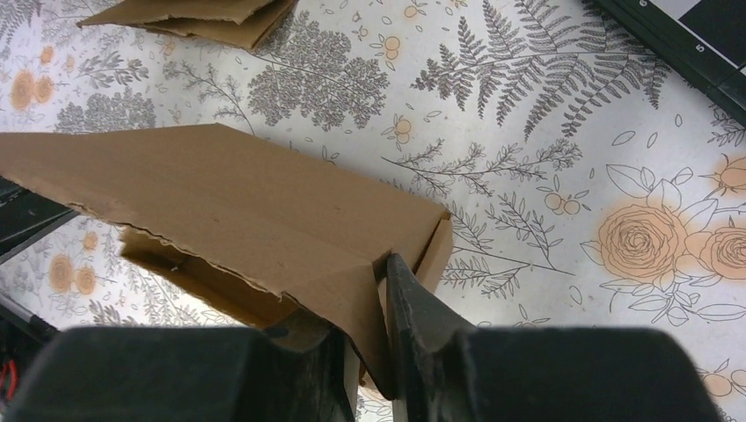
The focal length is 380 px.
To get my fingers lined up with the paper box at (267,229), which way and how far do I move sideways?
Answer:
0.038 m left.
